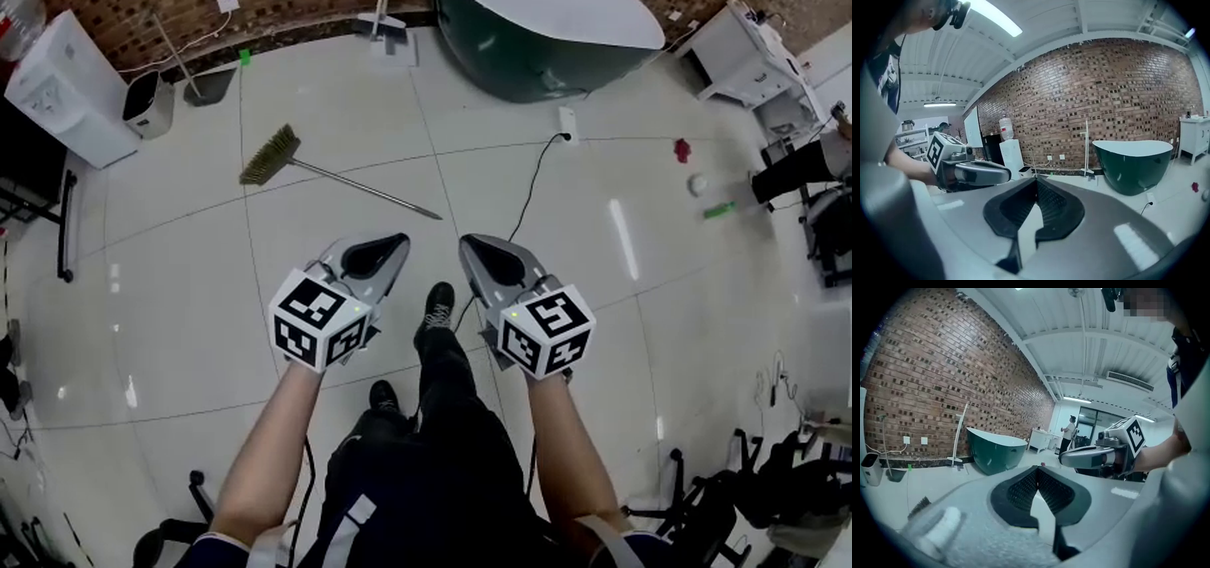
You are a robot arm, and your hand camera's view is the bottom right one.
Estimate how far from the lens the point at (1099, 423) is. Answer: Close to 366.9 cm.
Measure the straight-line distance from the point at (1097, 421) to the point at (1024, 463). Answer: Approximately 407.2 cm.
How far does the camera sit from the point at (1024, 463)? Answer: That's 181.0 cm.
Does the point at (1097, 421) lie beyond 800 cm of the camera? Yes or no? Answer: no
